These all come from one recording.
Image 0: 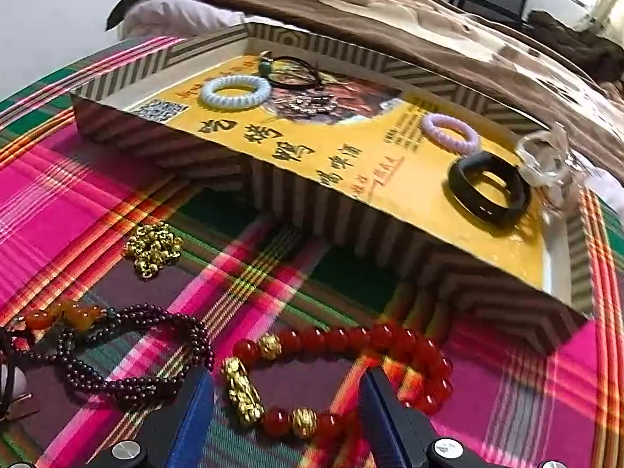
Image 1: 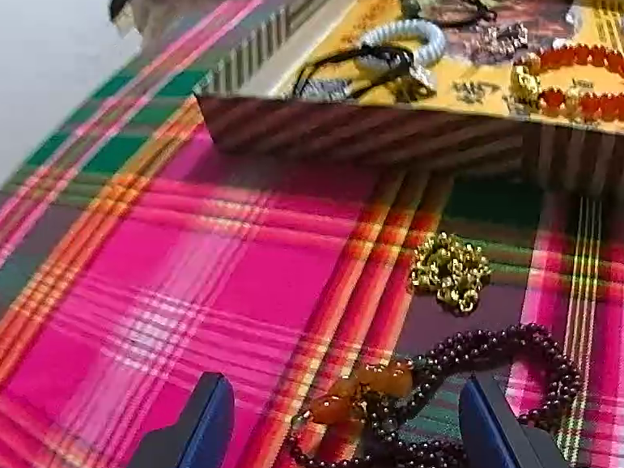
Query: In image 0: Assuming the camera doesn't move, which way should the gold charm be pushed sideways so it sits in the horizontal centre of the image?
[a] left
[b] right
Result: b
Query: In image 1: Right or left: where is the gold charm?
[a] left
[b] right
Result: b
